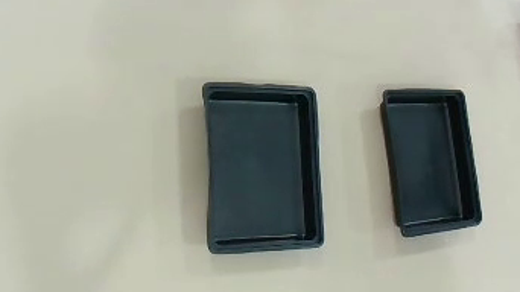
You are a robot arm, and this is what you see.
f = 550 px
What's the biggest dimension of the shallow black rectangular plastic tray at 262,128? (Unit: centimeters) About 18.9 cm
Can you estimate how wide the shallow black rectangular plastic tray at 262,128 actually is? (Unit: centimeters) About 12.7 cm
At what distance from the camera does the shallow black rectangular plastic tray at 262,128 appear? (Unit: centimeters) About 64.5 cm
